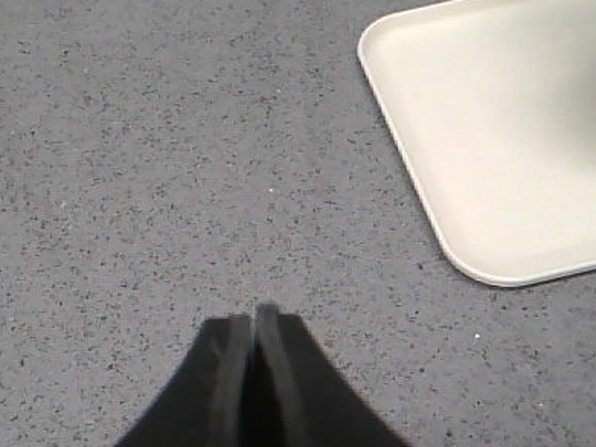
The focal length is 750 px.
Question: does the camera sit more than 30 cm from the point at [80, 92]
Reply YES or NO.
Answer: YES

Question: Tell me the distance from the viewpoint to the point at [189, 34]. (Unit: cm)
Answer: 54.1

Question: In this photo, does the point at [51, 12] lie less than 20 cm from the point the shot was taken from? Reply YES or NO.
Answer: NO

Question: Straight-line distance, the point at [80, 92] to the point at [51, 12], in cm?
Answer: 9.5

Question: What's the depth of the point at [397, 113] in this frame, in cm?
Answer: 48.1

